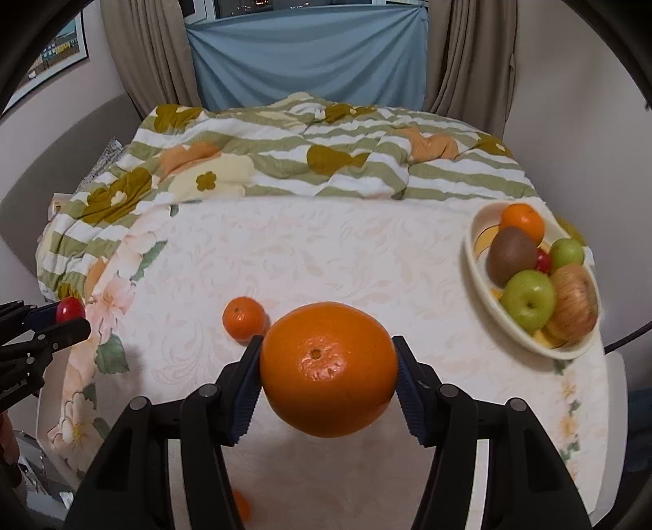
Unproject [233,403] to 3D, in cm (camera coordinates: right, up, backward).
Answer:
(-3.0, -4.0, -6.9)

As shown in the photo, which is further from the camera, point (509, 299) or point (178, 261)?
point (178, 261)

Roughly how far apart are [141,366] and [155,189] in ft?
2.445

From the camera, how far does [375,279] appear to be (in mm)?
227

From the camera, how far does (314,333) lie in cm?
9.3

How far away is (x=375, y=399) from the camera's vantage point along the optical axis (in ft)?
0.281

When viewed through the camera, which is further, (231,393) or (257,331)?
(257,331)

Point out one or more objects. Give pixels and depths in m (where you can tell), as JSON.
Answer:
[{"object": "small mandarin", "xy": [243, 318], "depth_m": 0.182}, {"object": "blue cloth", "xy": [306, 53]}, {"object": "striped flowered blanket", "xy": [285, 155], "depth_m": 0.655}, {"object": "cream fruit bowl", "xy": [485, 302], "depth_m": 0.183}]

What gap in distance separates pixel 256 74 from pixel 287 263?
4.718ft

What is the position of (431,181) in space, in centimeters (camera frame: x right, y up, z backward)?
(29.7, 27.6, -62.8)

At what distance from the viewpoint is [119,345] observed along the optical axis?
0.640 feet

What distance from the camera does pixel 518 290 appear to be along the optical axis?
0.157 meters

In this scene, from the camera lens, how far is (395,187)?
547 mm

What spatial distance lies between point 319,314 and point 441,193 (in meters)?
0.623

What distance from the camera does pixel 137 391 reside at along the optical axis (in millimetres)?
169

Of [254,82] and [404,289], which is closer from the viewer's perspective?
[404,289]

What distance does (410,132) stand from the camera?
2.306ft

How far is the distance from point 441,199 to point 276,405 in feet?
2.000
